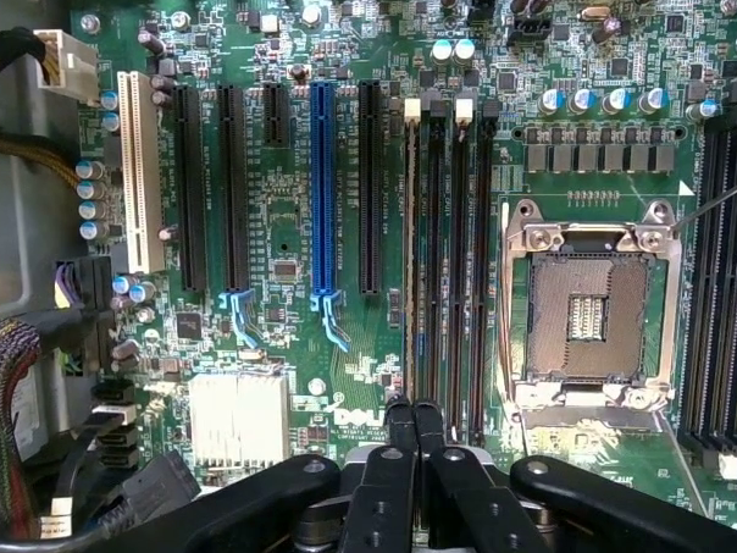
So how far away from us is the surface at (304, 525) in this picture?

roughly 95 mm

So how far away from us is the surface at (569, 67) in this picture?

roughly 199 mm

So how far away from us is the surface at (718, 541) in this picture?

roughly 76 mm

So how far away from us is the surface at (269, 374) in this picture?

roughly 224 mm

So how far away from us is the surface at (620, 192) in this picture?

roughly 203 mm

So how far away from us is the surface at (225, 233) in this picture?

roughly 216 mm

